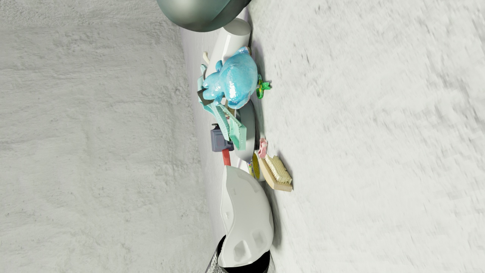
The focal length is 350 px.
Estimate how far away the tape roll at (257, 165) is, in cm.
101.9
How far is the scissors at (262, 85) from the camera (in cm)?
89.1
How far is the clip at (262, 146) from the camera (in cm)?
95.6
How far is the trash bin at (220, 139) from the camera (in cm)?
129.3
